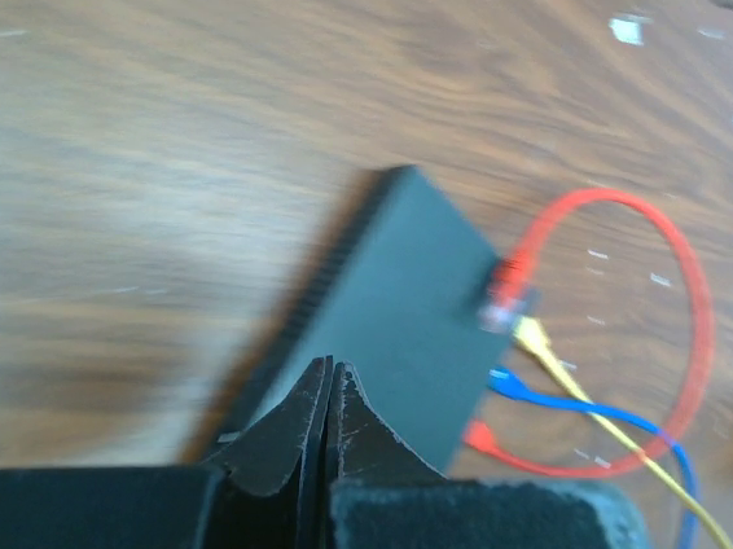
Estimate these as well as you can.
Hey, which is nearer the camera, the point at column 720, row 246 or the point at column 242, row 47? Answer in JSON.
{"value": "point at column 242, row 47"}
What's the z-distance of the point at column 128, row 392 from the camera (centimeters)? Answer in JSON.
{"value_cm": 17.6}
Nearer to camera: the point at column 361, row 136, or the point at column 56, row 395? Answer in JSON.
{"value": "point at column 56, row 395"}
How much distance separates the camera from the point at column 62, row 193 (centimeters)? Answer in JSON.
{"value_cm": 16.2}
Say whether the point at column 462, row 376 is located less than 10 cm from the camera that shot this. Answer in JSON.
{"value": false}
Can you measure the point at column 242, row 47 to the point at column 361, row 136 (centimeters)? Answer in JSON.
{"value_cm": 6.0}
